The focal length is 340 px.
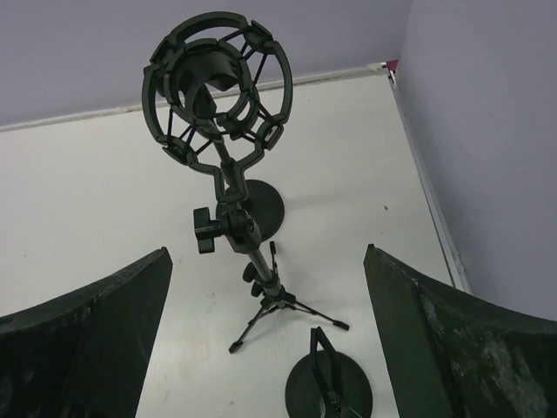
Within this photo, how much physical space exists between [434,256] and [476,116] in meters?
0.199

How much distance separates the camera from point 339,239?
0.519m

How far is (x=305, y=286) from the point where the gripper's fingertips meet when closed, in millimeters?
361

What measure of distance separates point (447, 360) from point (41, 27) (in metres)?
0.676

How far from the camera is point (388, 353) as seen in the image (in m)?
0.118

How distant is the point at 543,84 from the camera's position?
1.044ft

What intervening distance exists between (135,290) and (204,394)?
40.5 cm

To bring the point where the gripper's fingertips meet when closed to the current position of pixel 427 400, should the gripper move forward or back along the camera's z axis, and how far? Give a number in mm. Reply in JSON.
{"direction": "back", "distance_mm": 62}

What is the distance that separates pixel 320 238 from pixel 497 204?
0.777 feet

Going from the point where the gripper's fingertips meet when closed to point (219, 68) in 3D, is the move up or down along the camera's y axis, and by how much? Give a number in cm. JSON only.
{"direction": "up", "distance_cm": 11.4}

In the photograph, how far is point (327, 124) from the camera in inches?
23.96

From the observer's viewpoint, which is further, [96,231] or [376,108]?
[376,108]

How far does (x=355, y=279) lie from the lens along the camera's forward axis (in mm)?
492

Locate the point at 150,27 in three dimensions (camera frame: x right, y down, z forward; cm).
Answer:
(-20.8, -29.2, 53.8)

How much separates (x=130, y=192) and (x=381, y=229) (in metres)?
0.426

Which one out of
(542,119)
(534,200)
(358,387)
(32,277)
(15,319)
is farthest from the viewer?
(32,277)

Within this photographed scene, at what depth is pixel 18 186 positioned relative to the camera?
620 millimetres

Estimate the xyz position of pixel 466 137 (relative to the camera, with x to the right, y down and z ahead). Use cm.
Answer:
(25.3, -10.0, 46.0)

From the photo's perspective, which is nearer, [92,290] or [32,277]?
[92,290]

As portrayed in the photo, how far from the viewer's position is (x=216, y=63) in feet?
0.721

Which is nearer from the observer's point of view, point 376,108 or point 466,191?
point 466,191

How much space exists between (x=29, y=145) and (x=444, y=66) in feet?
2.460

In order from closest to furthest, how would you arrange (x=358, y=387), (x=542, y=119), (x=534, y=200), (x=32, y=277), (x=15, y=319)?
1. (x=15, y=319)
2. (x=542, y=119)
3. (x=534, y=200)
4. (x=358, y=387)
5. (x=32, y=277)

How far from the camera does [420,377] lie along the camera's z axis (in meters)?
0.091

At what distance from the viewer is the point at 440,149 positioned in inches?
21.13

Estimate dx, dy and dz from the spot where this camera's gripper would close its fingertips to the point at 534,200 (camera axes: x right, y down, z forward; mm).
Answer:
(270, -30, 202)

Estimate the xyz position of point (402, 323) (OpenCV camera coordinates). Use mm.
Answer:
(37, 34, 104)
